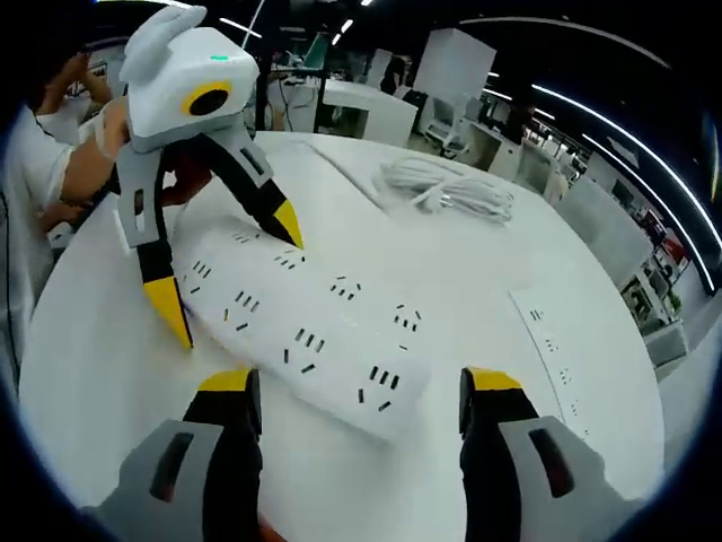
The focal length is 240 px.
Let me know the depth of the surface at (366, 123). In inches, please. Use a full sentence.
The surface at (366, 123) has a depth from the camera of 67.7 in.

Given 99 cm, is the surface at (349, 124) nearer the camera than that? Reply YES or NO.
NO.

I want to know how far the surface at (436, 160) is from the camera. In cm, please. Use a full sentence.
The depth of the surface at (436, 160) is 52.4 cm.

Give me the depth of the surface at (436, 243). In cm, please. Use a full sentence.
Looking through the camera, the surface at (436, 243) is about 26.8 cm away.

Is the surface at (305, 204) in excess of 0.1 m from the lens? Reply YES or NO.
YES.

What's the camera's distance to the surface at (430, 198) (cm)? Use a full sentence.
The camera sees the surface at (430, 198) at a depth of 30.2 cm.

